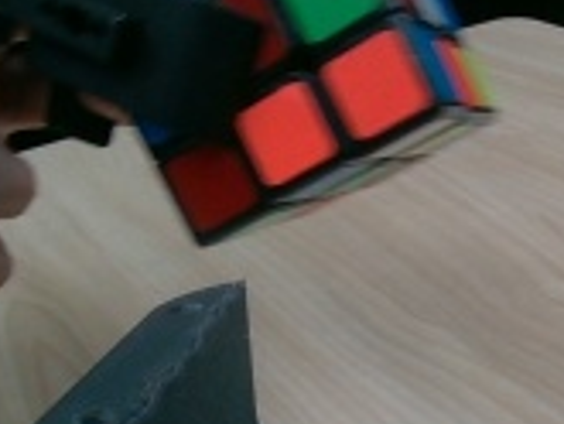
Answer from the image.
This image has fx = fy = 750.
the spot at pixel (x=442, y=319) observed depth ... 30.0 cm
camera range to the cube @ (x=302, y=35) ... 13.6 cm
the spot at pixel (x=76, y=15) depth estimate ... 13.9 cm
